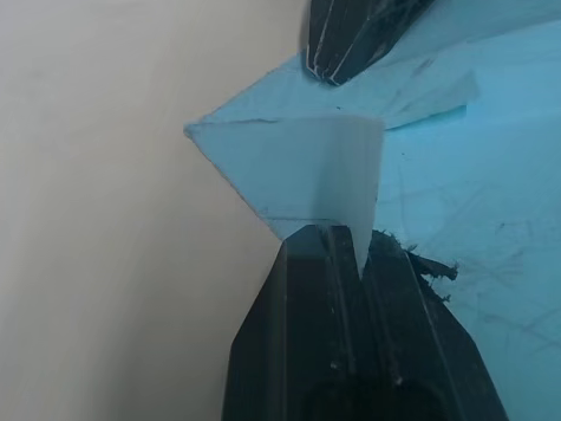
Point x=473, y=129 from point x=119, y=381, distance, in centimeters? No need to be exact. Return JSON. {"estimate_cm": 9}
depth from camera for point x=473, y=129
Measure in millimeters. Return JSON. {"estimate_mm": 101}
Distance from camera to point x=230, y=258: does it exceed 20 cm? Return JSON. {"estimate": false}
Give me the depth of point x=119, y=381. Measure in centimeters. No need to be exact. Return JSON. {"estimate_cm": 9}
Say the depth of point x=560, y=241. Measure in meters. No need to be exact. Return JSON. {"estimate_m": 0.09}
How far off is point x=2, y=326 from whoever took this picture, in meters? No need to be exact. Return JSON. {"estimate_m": 0.09}
